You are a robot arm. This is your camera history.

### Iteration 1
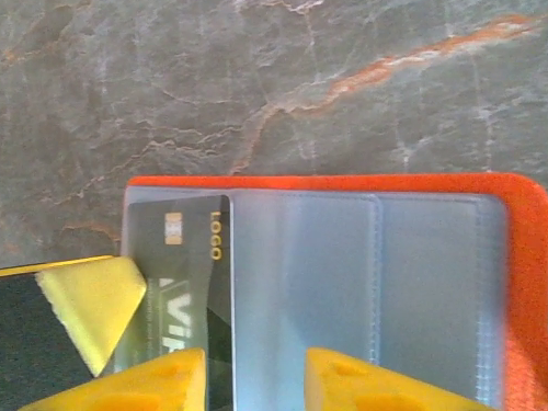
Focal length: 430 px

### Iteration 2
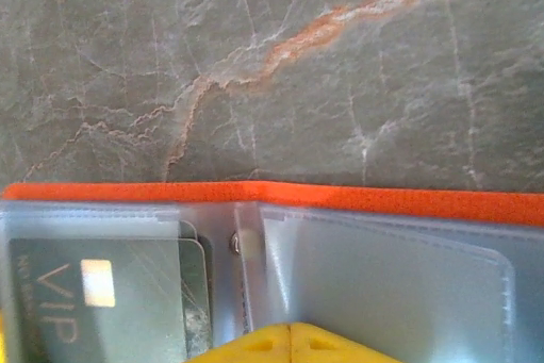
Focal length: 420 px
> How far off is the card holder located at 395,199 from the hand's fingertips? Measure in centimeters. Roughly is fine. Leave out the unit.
4

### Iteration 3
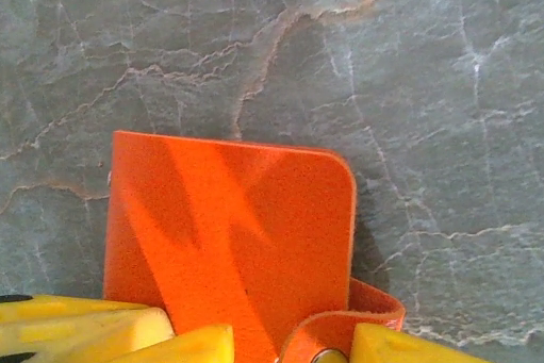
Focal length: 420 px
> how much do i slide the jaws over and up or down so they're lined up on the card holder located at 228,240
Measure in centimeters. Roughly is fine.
2 to the left; 2 up
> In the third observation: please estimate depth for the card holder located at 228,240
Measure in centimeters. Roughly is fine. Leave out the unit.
10
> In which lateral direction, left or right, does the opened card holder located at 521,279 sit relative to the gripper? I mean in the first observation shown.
right
